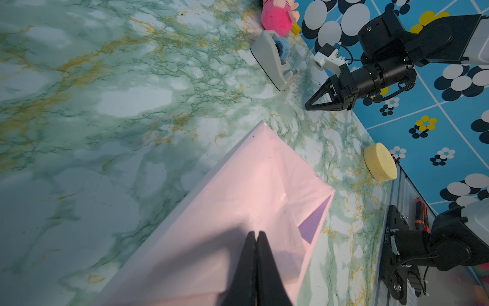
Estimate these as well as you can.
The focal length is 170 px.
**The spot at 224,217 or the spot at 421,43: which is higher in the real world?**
The spot at 421,43.

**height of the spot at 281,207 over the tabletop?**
12.9 cm.

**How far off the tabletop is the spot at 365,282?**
0.0 cm.

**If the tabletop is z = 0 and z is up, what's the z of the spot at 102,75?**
0.0 cm.

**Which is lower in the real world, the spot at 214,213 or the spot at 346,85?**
The spot at 346,85.

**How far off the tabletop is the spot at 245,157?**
12.9 cm.

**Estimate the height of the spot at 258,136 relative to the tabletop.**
13.0 cm.

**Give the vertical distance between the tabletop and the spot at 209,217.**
12.9 cm.

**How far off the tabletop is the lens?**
22.2 cm.

